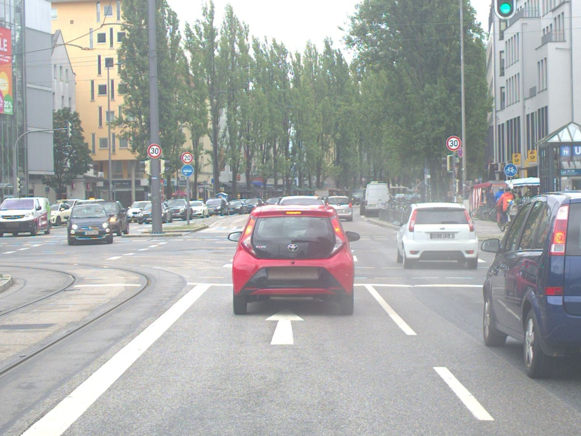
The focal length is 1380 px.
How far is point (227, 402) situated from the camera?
1033 cm

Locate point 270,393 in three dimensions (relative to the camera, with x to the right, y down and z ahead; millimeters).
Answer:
(-158, 1355, 10763)

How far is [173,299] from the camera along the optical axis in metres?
20.7

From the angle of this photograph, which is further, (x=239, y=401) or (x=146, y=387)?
(x=146, y=387)

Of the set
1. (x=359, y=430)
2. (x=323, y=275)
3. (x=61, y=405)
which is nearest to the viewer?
(x=359, y=430)

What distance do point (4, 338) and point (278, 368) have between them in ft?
13.5

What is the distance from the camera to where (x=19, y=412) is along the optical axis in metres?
9.87

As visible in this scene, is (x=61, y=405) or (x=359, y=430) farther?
(x=61, y=405)

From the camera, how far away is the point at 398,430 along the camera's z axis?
915 cm

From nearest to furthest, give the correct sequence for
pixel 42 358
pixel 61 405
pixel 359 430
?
pixel 359 430
pixel 61 405
pixel 42 358

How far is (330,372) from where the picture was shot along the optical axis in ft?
40.1

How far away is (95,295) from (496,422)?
1313 centimetres

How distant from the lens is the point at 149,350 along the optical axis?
45.5 ft

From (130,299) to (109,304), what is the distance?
3.09ft

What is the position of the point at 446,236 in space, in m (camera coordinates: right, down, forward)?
(3.36, 0.41, 29.78)

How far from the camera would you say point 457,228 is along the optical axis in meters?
29.6

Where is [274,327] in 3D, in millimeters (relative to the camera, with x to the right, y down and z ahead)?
(-192, 1292, 16463)

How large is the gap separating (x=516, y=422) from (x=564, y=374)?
1695 millimetres

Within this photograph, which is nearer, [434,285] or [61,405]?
[61,405]

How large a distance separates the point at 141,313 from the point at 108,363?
5.61m

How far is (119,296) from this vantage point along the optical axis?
21.6 metres

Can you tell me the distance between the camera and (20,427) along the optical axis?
9076 millimetres

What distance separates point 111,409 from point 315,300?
794 cm
